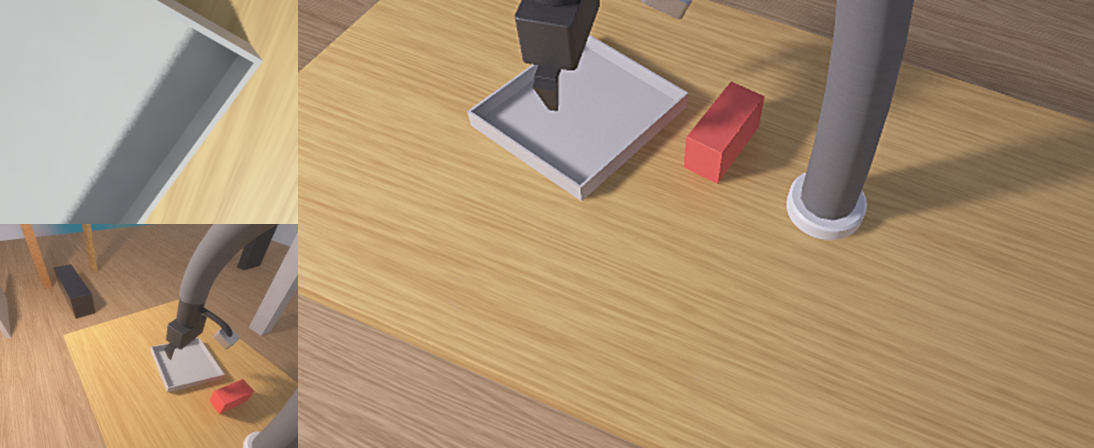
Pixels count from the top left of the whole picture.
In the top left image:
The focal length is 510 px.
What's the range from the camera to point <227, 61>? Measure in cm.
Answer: 26 cm
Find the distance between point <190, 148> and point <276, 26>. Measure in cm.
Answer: 7 cm
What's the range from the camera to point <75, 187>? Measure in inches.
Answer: 11 in
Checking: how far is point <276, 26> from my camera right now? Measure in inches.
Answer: 10 in
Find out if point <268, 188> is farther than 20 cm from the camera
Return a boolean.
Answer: true
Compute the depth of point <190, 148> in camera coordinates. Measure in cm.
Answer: 25 cm
